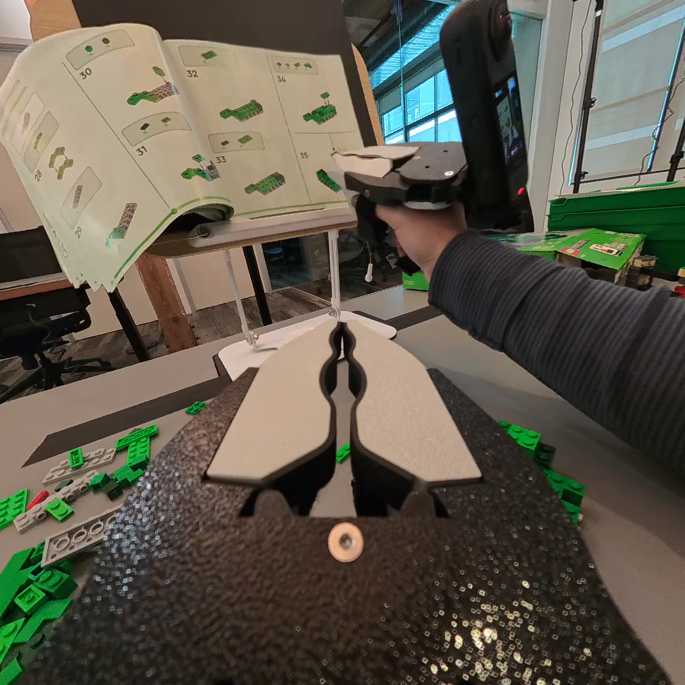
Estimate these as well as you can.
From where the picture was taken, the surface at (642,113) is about 2.840 m away.
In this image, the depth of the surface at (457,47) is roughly 0.159 m.
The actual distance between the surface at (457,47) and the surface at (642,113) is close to 4.470 m.
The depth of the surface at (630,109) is 2.907 m.
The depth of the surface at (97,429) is 0.292 m.
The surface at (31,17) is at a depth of 0.239 m.
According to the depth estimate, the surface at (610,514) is 0.153 m from the camera.
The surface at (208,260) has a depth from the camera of 3.423 m.
